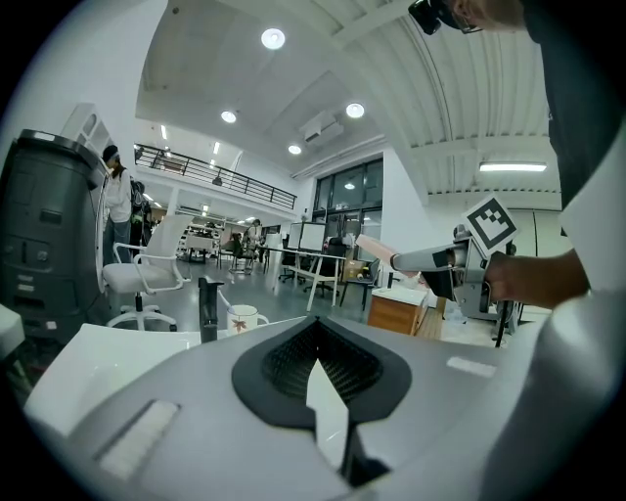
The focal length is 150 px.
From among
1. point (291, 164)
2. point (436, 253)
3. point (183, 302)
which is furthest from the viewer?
point (291, 164)

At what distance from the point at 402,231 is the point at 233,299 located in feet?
13.329

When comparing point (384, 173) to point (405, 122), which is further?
point (384, 173)

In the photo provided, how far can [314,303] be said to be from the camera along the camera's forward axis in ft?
6.864

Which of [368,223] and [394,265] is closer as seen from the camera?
[394,265]

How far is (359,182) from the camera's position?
5.274m

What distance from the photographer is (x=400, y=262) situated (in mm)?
223

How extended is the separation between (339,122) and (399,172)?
2673 millimetres

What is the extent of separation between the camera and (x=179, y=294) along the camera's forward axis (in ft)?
4.654

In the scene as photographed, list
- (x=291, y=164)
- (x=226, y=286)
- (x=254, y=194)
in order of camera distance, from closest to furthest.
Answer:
(x=226, y=286) < (x=254, y=194) < (x=291, y=164)

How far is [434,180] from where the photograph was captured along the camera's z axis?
8.175 ft

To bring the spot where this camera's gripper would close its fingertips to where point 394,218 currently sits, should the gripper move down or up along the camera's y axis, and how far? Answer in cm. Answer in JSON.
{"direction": "up", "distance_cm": 89.0}

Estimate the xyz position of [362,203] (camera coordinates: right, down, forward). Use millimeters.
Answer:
(1726, -1647, 5078)

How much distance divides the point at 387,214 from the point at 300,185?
479.9cm

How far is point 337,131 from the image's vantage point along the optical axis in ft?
14.384

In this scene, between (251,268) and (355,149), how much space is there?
5319mm

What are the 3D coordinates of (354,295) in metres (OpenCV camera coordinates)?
(0.817, 0.953, 2.891)

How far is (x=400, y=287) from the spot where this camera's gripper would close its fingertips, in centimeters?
169.8

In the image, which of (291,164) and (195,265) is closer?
(195,265)

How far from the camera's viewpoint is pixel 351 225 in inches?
208.03

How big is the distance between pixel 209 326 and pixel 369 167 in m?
6.209

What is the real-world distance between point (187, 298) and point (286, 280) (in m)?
2.257

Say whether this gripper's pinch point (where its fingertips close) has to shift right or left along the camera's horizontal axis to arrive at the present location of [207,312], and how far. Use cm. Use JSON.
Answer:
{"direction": "left", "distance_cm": 19.8}

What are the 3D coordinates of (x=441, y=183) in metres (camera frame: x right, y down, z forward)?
(2.796, -1.435, 2.505)

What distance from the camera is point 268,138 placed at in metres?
5.407

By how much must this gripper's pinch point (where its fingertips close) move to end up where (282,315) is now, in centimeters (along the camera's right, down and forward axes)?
(-37.4, 70.6, 145.5)

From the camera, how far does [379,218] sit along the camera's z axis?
4567 mm
